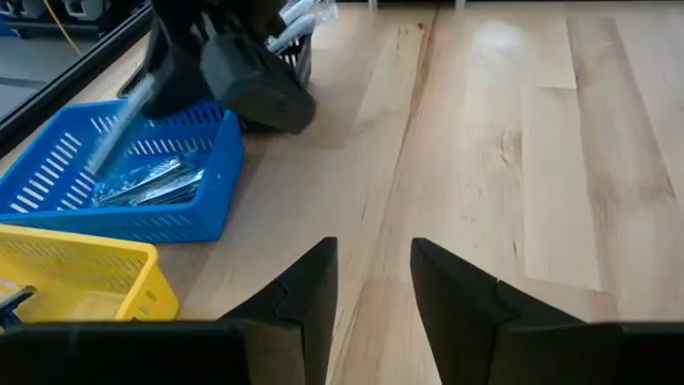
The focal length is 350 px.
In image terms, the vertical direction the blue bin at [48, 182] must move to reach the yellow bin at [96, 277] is down.
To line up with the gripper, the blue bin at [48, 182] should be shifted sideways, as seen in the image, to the right.
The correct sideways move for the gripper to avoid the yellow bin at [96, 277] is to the right.
